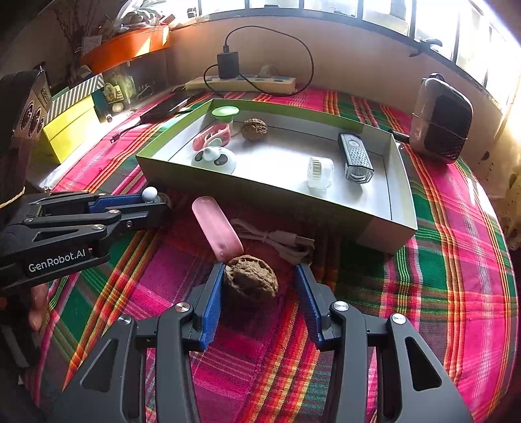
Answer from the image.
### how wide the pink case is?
1.7 cm

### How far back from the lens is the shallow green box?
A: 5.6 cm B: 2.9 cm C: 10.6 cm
C: 10.6 cm

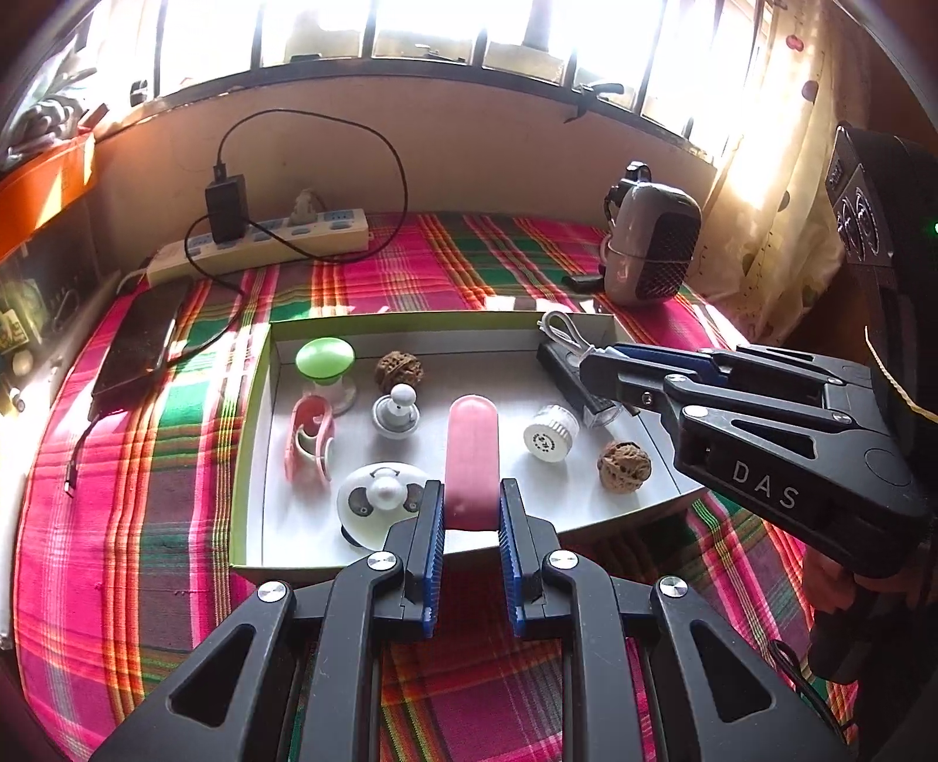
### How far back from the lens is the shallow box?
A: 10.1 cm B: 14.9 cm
B: 14.9 cm

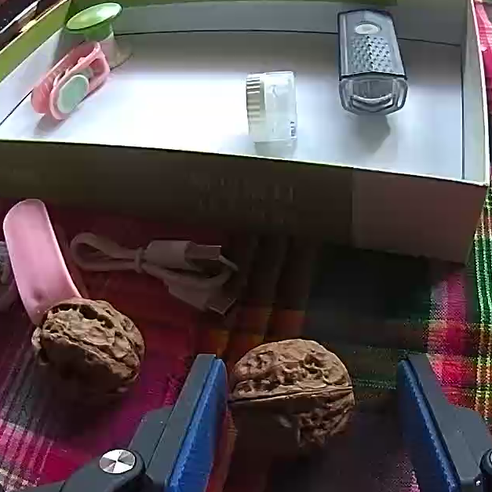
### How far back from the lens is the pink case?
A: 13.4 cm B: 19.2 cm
A: 13.4 cm

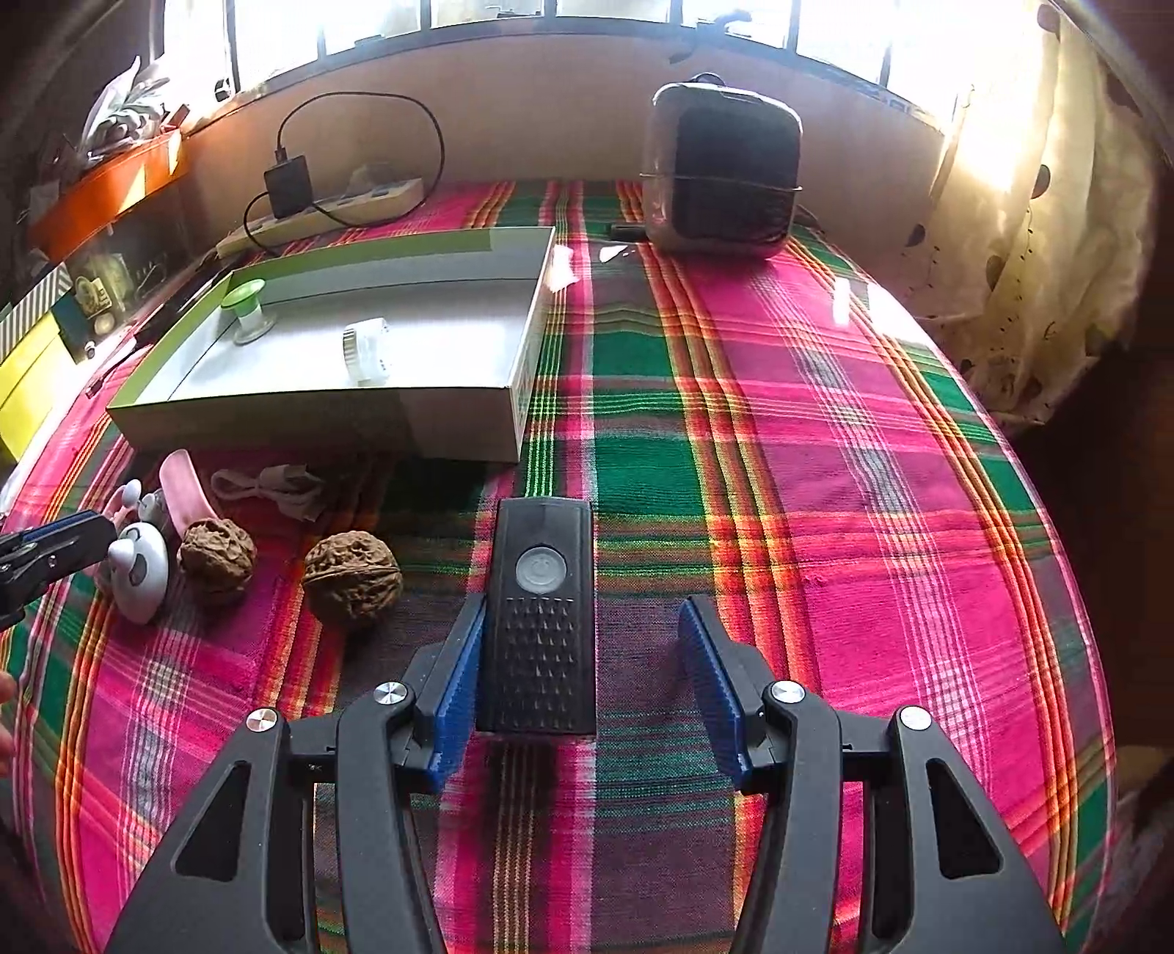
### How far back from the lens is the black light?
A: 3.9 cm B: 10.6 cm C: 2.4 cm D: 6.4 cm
B: 10.6 cm

